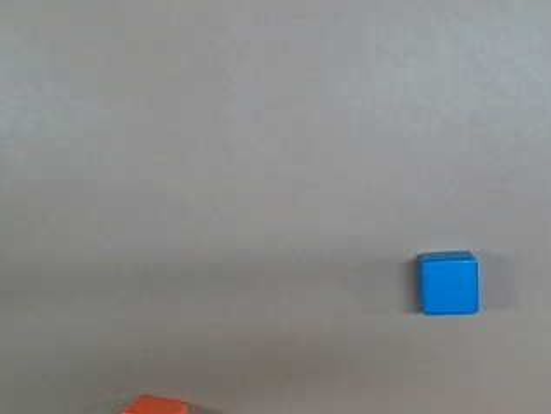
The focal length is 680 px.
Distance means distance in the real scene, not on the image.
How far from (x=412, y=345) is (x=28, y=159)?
404 millimetres

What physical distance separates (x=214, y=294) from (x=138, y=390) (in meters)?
0.128

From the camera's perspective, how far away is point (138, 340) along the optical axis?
67.9 cm

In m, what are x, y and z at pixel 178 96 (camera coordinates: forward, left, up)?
(0.650, 0.086, 0.099)

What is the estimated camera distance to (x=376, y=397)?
0.642 m

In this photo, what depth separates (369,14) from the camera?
61.3 centimetres

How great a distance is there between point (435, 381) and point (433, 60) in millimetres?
303

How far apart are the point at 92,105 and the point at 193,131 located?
0.315ft

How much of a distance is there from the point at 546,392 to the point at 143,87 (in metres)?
0.478

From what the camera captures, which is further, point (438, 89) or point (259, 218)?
point (259, 218)

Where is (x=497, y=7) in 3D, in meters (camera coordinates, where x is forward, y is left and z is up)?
(0.592, -0.197, 0.176)

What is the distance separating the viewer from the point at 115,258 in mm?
675

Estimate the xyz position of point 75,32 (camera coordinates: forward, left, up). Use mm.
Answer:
(661, 177, 156)

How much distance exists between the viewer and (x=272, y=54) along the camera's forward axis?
0.631 m

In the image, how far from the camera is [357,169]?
0.627 meters

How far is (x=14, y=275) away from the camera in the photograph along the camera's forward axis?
69.4 centimetres

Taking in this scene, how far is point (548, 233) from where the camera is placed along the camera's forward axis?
1.968 feet

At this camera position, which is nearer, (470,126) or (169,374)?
(470,126)

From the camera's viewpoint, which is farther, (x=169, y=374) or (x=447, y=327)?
(x=169, y=374)

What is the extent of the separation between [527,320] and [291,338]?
22.9 cm

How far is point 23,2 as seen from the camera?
66.7 centimetres
